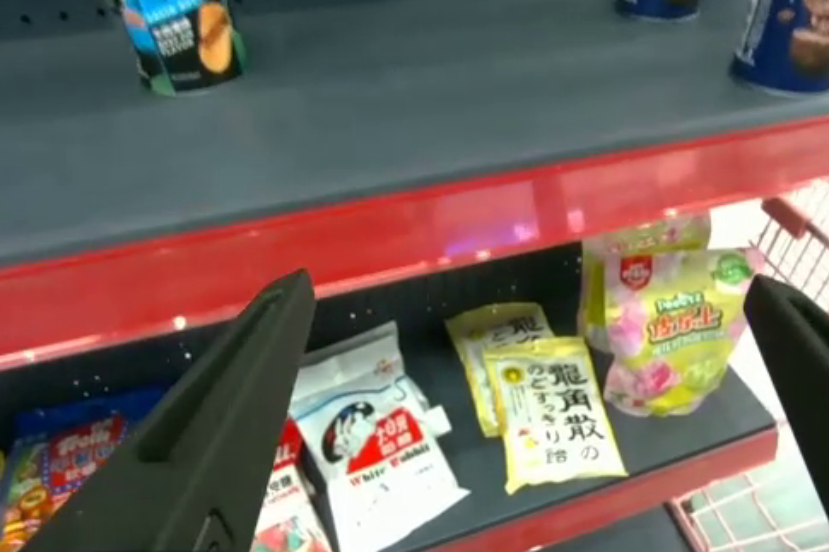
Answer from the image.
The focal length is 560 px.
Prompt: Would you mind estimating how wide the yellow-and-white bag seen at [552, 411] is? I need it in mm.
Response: 124 mm

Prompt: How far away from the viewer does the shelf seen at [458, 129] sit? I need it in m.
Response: 0.303 m

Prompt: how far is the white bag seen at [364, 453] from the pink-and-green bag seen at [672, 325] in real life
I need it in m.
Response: 0.348 m

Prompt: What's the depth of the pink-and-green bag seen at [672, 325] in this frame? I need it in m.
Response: 0.594 m

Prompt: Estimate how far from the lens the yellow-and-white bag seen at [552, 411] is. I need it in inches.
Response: 25.2 in

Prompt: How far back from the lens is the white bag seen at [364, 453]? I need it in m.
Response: 0.582 m

